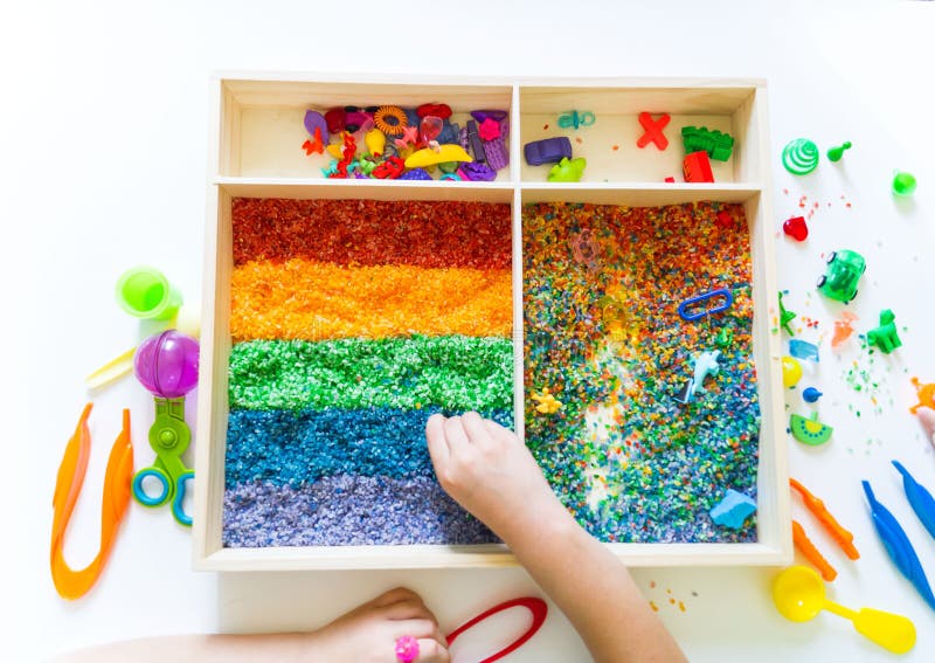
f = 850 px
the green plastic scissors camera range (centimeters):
62.9
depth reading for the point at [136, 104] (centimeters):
66.1
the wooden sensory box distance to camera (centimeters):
64.6
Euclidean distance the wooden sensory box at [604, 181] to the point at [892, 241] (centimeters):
23.1
